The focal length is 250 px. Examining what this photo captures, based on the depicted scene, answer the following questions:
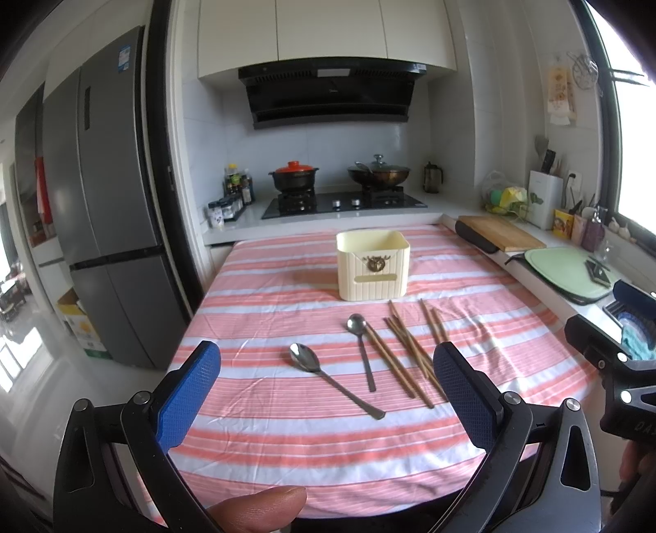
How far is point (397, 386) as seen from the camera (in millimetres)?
357

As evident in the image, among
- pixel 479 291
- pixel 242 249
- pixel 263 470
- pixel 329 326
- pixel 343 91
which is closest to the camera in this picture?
pixel 263 470

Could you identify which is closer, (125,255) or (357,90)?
(125,255)

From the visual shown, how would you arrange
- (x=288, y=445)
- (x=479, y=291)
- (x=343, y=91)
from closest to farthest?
(x=288, y=445)
(x=479, y=291)
(x=343, y=91)

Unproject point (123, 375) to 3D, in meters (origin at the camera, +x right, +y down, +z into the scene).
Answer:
(-1.345, 0.692, 1.176)

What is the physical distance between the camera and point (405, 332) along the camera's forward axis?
458 mm

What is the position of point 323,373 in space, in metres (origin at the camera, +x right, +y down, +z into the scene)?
(-0.003, 0.169, 0.397)

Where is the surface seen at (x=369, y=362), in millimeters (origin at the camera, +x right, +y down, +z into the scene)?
(75, 156, 411)

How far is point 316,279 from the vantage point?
2.202 feet

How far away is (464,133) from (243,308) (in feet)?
4.062

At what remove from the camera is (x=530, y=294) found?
0.508m

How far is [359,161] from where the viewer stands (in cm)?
140.4

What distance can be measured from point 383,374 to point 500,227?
0.725m

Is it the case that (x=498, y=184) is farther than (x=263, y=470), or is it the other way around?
(x=498, y=184)

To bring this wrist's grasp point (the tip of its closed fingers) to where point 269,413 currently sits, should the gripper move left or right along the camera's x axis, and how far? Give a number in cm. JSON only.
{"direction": "left", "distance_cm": 8.4}

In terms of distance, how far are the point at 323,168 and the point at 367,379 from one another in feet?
4.250

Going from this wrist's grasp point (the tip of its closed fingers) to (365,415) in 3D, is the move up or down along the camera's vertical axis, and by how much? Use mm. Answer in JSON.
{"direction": "down", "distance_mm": 171}

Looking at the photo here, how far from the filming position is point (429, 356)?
0.402 meters

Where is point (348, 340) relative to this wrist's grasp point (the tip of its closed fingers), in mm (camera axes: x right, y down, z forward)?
(44, 96, 335)

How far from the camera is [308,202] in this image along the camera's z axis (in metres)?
1.170

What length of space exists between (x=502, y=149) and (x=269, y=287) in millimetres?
1238

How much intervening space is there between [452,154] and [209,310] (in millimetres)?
1346

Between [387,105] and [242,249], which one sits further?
[387,105]

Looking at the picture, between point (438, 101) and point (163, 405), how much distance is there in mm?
1632

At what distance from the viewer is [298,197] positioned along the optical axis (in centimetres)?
117.2

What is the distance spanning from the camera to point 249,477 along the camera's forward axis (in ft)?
0.758

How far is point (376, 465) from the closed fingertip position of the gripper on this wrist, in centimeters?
24.3
